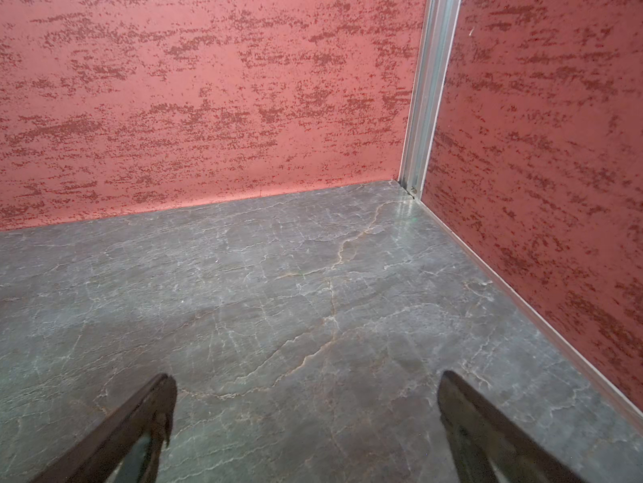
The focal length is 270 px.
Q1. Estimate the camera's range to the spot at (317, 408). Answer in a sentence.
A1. I'd say 200 mm.

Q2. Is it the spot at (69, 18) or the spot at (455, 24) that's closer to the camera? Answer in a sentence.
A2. The spot at (69, 18) is in front.

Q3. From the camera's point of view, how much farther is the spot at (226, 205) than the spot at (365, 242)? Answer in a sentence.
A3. The gap is 74 mm.

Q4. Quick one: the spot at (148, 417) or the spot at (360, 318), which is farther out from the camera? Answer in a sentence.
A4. My answer is the spot at (360, 318).

